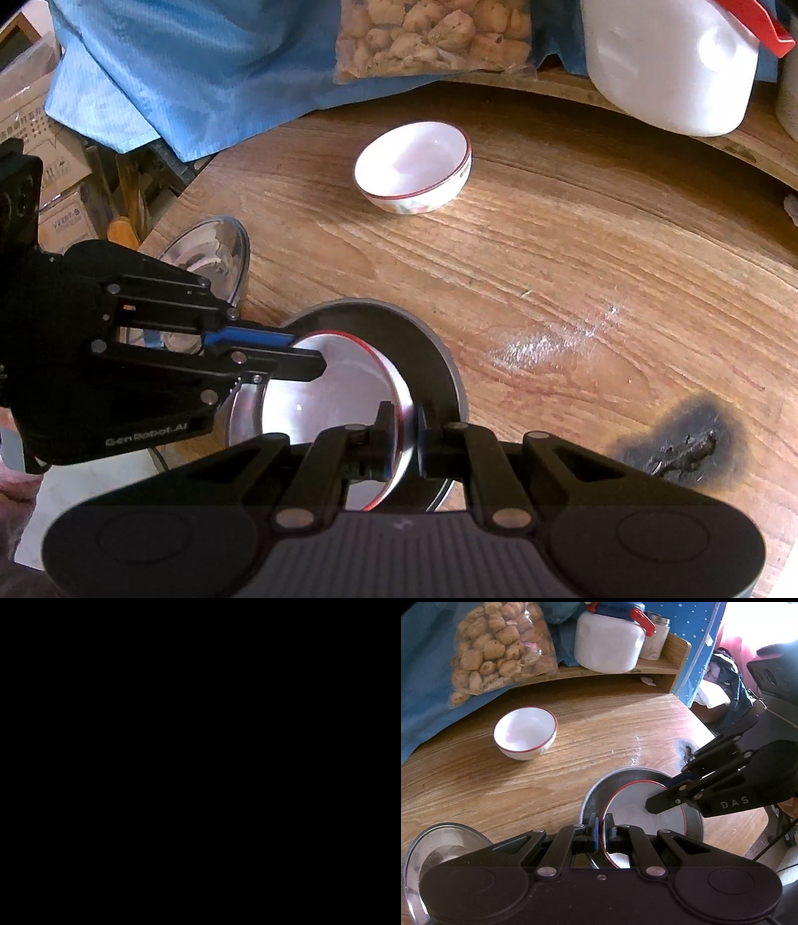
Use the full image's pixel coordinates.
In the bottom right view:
<question>Next, the distance between the red handle at (x=642, y=622) and the grey metal plate at (x=597, y=791).</question>
<answer>0.250 m</answer>
<question>From this vantage point, how far off is the spot at (x=543, y=648)?</question>
<answer>0.205 m</answer>
<question>How far does the spot at (x=622, y=800) lie from the point of view of this shot?</question>
<answer>0.169 m</answer>
<question>Depth of the spot at (x=709, y=777) from the viewer?</question>
<answer>0.126 m</answer>
<question>Depth check: which is nearer the camera, the red handle at (x=642, y=622) or the grey metal plate at (x=597, y=791)?</question>
<answer>The grey metal plate</answer>
<question>Farther one, the spot at (x=650, y=709) or the wooden table at (x=587, y=731)?</question>
<answer>The spot at (x=650, y=709)</answer>
